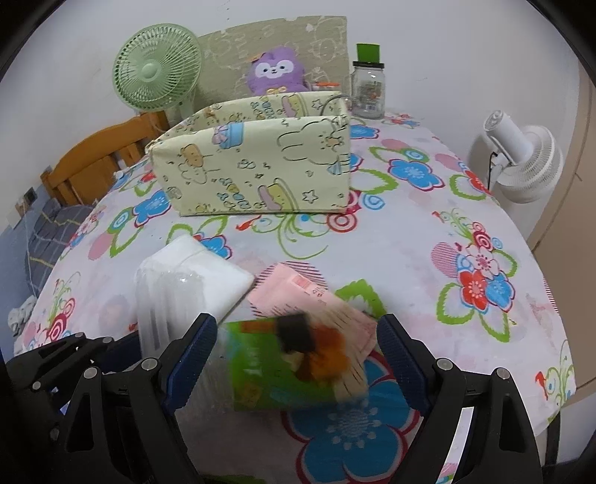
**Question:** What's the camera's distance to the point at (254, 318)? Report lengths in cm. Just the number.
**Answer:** 15.7

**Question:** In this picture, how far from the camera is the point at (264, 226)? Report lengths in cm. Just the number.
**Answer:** 21.7

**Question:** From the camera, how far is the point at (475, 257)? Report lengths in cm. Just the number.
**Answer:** 16.7

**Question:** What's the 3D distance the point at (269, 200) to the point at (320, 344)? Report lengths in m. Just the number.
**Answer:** 0.138

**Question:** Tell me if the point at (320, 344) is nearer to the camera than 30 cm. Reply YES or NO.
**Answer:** YES

